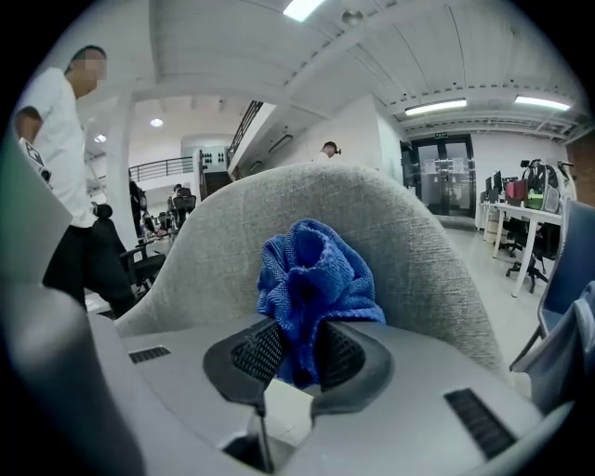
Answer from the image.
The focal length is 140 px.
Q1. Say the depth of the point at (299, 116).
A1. ~278.3 cm

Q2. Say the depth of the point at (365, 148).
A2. ~228.9 cm

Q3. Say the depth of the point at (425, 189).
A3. ~341.5 cm

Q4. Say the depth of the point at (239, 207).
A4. ~14.4 cm

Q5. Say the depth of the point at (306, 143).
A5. ~346.7 cm

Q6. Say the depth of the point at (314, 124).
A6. ~305.8 cm

